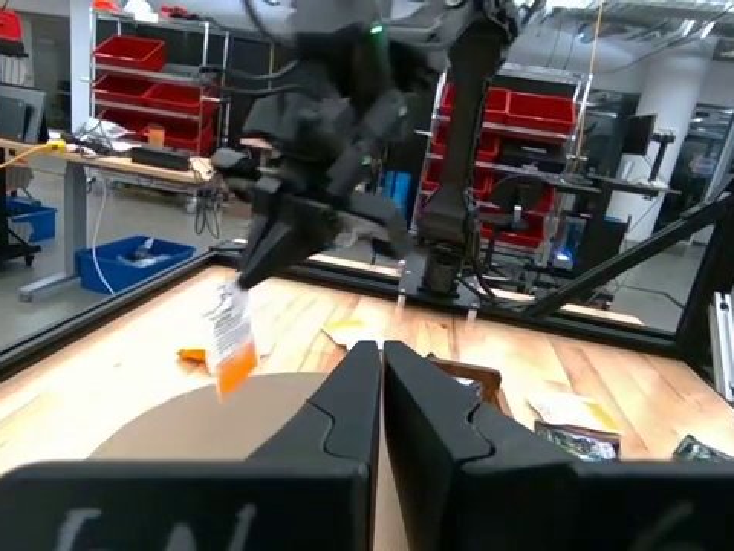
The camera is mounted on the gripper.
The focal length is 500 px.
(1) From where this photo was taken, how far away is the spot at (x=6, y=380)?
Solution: 0.394 m
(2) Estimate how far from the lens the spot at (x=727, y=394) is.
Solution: 0.633 m
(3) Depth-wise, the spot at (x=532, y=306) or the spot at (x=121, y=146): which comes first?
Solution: The spot at (x=532, y=306)
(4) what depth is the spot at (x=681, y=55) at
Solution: 4.276 m
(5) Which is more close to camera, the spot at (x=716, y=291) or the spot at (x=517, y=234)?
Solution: The spot at (x=716, y=291)
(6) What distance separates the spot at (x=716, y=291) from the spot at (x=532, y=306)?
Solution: 0.237 m
